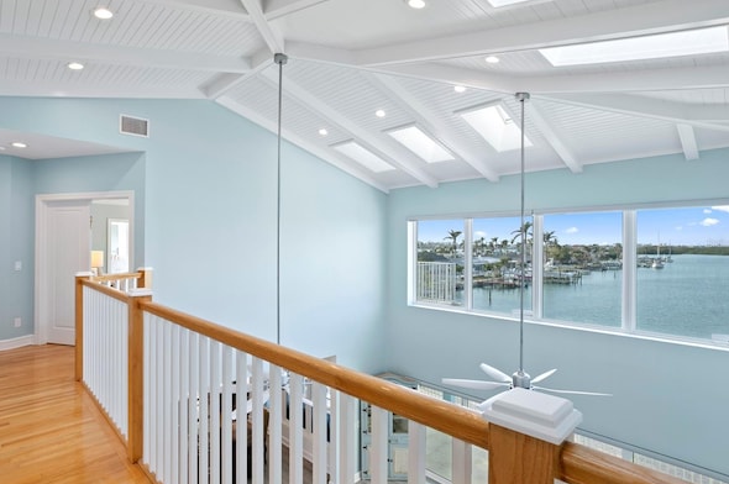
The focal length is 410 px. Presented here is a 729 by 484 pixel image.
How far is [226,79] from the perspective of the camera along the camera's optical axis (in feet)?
16.5

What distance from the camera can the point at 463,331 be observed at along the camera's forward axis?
285 inches

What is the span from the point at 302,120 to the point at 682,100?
15.0ft

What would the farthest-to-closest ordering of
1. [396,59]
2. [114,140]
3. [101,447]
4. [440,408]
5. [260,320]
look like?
[260,320]
[114,140]
[396,59]
[101,447]
[440,408]

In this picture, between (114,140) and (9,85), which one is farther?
(114,140)

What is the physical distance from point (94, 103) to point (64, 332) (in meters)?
3.07

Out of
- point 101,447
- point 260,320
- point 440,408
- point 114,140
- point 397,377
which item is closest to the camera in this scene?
point 440,408

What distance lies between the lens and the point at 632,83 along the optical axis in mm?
3597

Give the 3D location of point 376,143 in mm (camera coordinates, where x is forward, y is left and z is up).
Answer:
(6354, -176, 1504)

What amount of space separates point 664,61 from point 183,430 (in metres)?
4.25

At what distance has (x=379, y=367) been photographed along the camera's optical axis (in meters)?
8.33

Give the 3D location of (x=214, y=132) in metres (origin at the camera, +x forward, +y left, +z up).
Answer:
(5.89, 2.15, 1.56)

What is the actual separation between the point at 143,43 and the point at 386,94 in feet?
8.38

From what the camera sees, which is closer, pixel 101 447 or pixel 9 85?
pixel 101 447

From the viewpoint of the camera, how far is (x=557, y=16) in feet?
9.73

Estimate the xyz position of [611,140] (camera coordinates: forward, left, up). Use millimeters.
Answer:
(5290, -3100, 1283)

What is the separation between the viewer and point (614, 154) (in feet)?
18.5

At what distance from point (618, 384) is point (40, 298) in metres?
7.94

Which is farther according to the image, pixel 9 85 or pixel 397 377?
pixel 397 377

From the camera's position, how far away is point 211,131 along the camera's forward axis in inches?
231

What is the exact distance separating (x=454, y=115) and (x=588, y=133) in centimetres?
168

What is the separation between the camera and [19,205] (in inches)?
213

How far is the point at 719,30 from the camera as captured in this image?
3.07 meters
